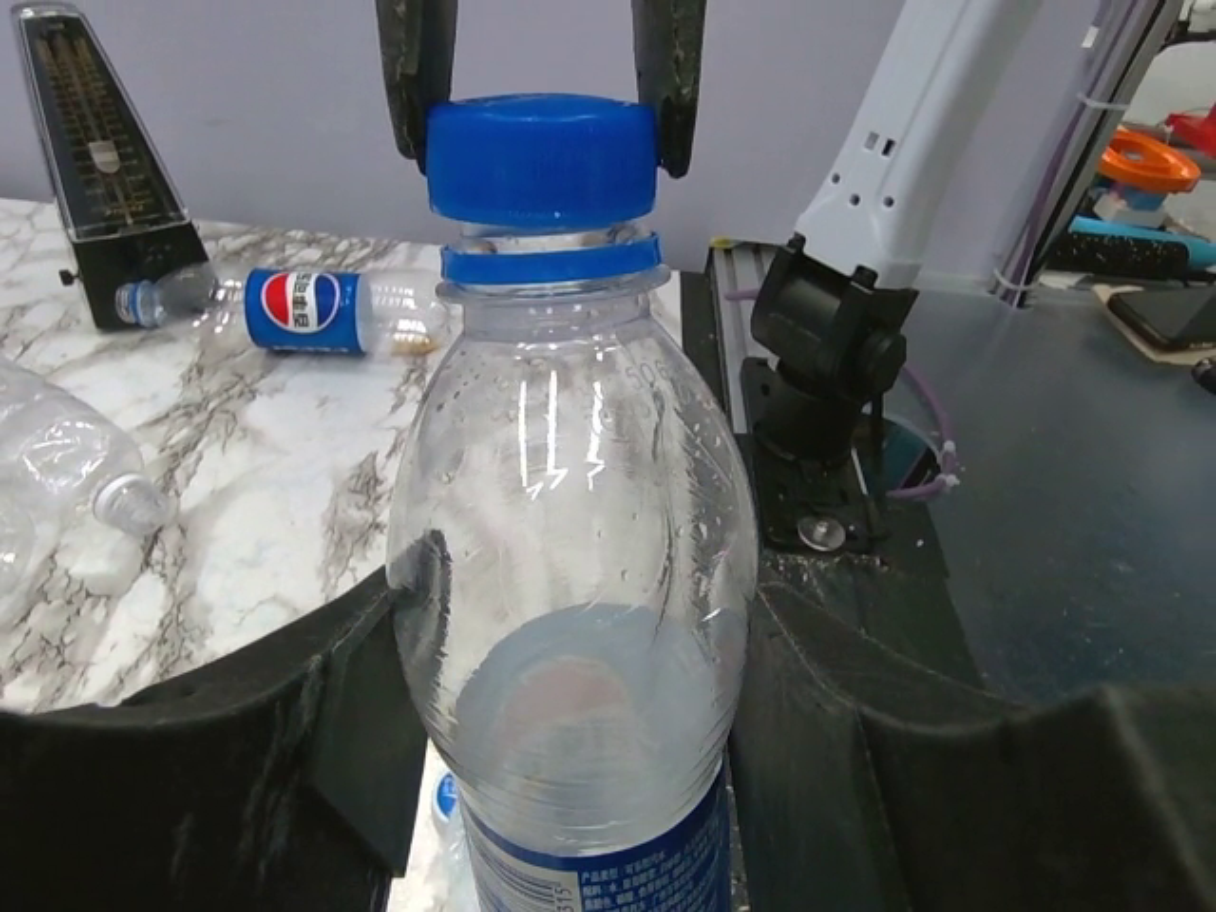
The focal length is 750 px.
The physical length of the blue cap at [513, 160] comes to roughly 2.8 centimeters.
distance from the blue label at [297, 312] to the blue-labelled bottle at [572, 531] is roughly 49.2 centimeters
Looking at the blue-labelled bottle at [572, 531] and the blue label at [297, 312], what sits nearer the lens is the blue-labelled bottle.
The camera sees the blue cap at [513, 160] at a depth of 8.5 centimeters.
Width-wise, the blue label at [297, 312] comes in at 7.5 centimeters.
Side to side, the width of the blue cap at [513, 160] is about 1.5 centimeters.
